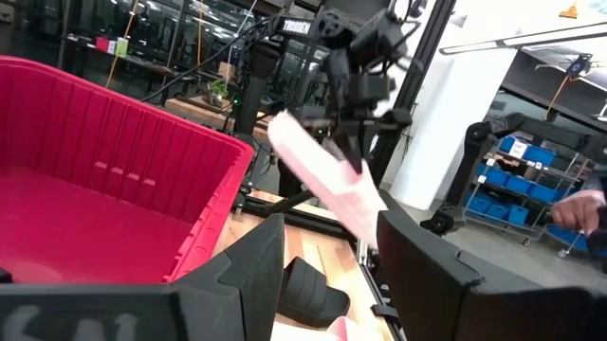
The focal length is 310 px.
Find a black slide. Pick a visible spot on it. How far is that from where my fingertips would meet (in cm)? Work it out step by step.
Where the fingertips would meet: at (334, 227), depth ≈ 11.0 cm
Black slide: at (313, 303), depth ≈ 48.7 cm
Ahead = object depth - fingertip depth = 48.7 - 11.0 = 37.7 cm
Right of the fingertips ≈ 0.2 cm
Down from the fingertips ≈ 18.8 cm
Straight-line distance = sqrt(ahead^2 + right^2 + down^2) = sqrt(37.7^2 + 0.2^2 + 18.8^2) = 42.1 cm
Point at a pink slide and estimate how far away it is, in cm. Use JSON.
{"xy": [342, 188], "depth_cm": 41.6}
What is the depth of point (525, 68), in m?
4.933
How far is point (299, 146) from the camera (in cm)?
41.3
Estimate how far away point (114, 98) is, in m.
0.567
